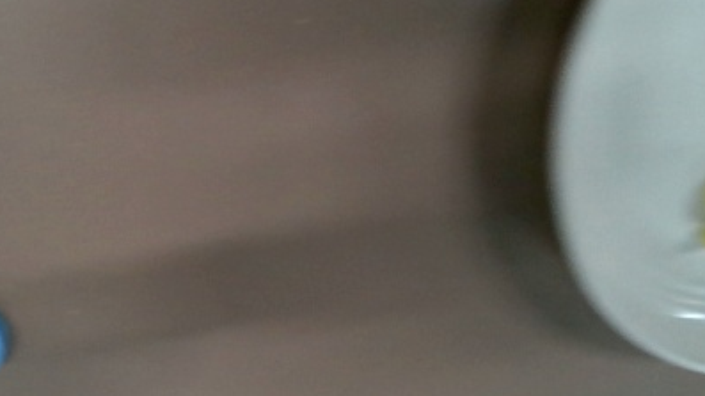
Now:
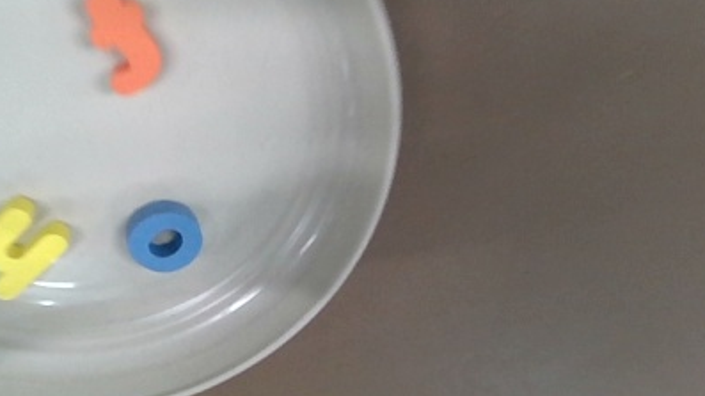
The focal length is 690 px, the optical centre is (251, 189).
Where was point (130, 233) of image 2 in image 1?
out of view
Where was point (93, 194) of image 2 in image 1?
out of view
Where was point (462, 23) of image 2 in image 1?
out of view
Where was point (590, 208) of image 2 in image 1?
out of view
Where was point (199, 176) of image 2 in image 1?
out of view
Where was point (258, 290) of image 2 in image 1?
out of view
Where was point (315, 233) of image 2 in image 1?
out of view
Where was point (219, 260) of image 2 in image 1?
out of view
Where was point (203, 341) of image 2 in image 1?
out of view
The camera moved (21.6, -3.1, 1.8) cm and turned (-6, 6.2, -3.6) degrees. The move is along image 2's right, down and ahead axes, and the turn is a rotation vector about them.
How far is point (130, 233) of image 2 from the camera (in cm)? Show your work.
Same point in image 1: out of view, so can't triangulate
Depth by eye ≈ 22.8 cm
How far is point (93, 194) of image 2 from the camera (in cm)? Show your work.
Same point in image 1: out of view, so can't triangulate
Depth by eye ≈ 22.4 cm
